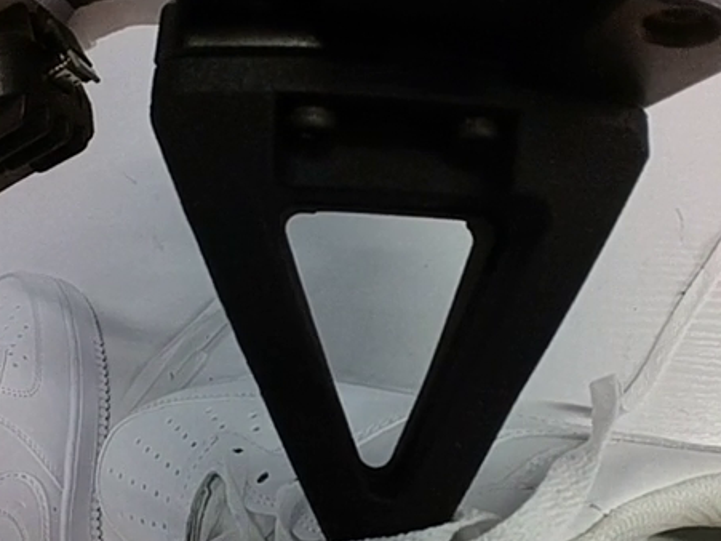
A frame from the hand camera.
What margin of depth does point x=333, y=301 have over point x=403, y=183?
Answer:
17.4cm
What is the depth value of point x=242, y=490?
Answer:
14.4cm
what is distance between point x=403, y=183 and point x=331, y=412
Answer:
3.4cm
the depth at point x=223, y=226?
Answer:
6.8cm
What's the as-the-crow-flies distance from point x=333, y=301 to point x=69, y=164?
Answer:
27.4cm
